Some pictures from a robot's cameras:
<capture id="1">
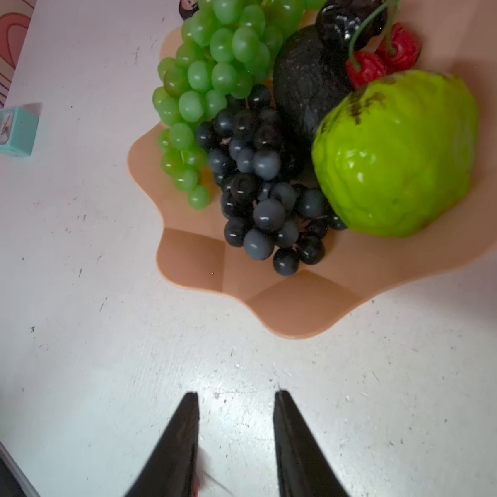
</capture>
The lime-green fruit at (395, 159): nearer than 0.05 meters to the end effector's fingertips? No
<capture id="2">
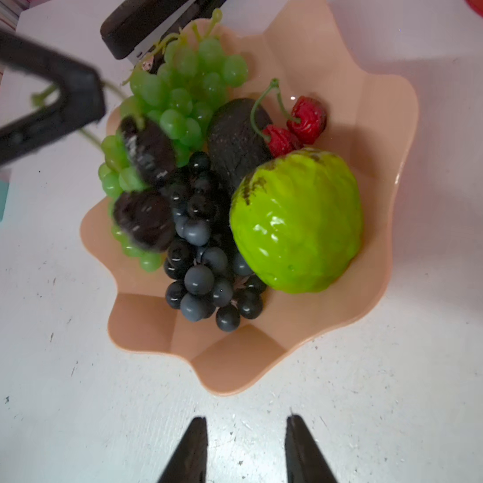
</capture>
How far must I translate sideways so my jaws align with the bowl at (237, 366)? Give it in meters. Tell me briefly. 0.004 meters to the left, approximately.
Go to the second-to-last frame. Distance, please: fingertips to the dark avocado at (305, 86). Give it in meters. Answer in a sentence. The dark avocado at (305, 86) is 0.174 meters away.
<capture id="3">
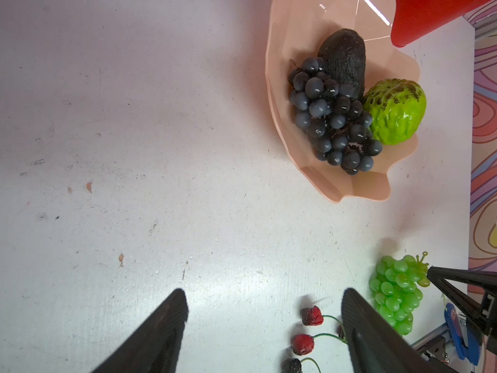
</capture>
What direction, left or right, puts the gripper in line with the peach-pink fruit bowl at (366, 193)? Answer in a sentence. I'm going with right.
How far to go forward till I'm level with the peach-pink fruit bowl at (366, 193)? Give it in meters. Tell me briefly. The peach-pink fruit bowl at (366, 193): 0.162 meters.
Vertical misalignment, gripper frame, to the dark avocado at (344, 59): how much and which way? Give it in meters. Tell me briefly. Just 0.099 meters up.
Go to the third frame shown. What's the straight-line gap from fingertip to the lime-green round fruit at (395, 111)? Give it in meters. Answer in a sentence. It measures 0.244 meters.
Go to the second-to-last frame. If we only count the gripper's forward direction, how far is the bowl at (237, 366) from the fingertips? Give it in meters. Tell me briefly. About 0.074 meters along the axis.
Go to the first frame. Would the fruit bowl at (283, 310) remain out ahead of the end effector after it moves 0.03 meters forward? Yes
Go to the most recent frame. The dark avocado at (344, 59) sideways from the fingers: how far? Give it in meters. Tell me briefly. Maybe 0.095 meters to the right.
